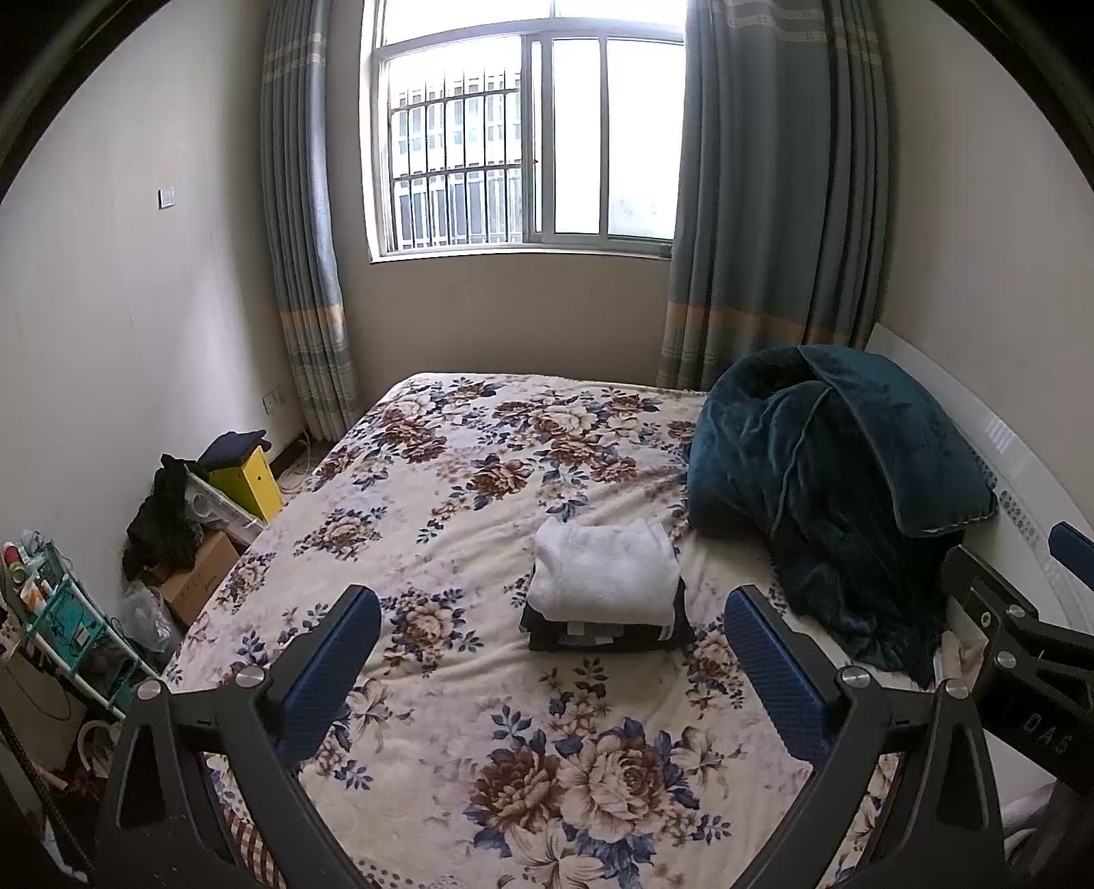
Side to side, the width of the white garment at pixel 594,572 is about 24 cm.
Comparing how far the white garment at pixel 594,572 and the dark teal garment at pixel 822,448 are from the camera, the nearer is the white garment.
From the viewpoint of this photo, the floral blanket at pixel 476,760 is 49 cm away.
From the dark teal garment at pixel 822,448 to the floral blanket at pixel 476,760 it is 96 cm.
